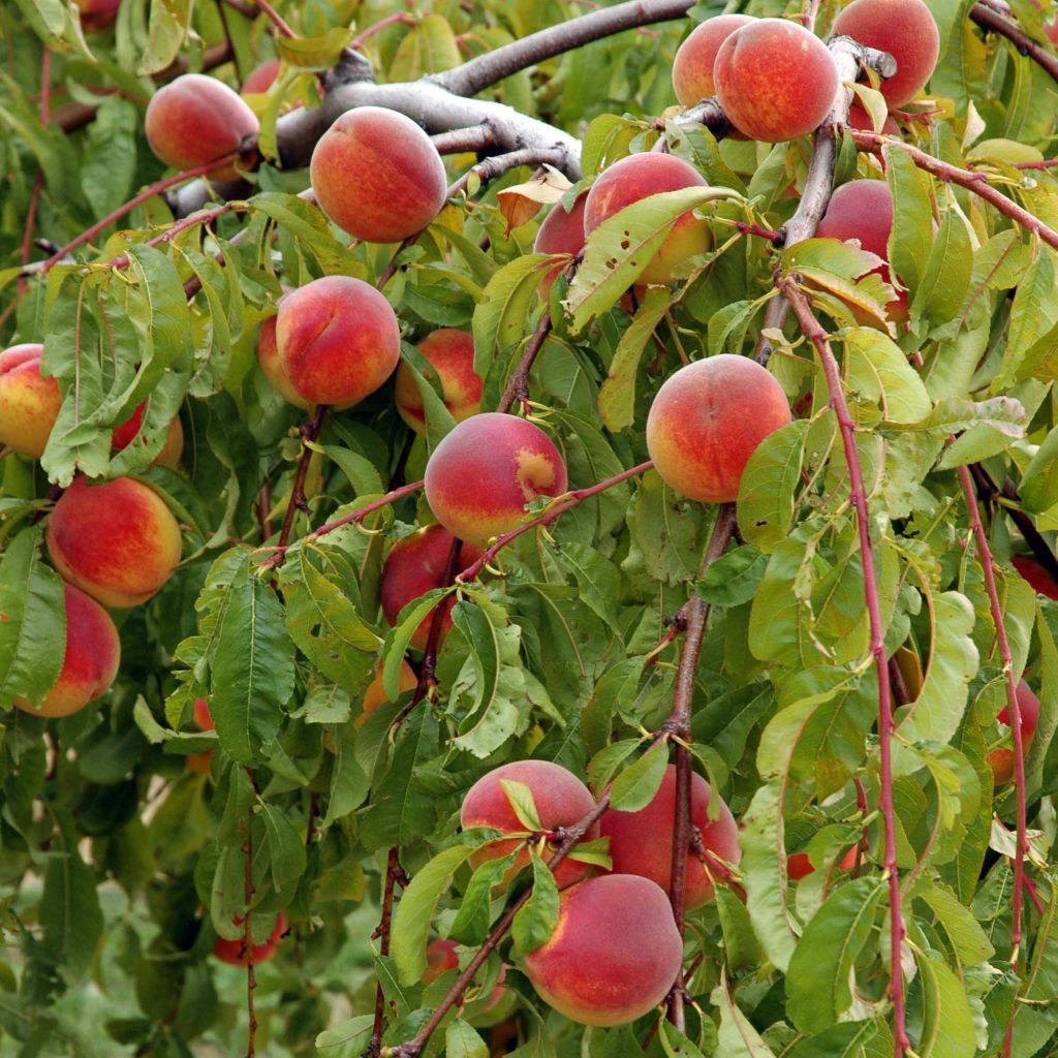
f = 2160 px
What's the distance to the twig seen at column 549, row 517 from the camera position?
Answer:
It's roughly 1114mm from the lens.
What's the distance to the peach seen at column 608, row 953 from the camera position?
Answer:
It's roughly 988mm from the lens.
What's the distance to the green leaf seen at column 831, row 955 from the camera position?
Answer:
It's roughly 883mm from the lens.
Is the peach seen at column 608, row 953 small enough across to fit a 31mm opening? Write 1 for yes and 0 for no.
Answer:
0
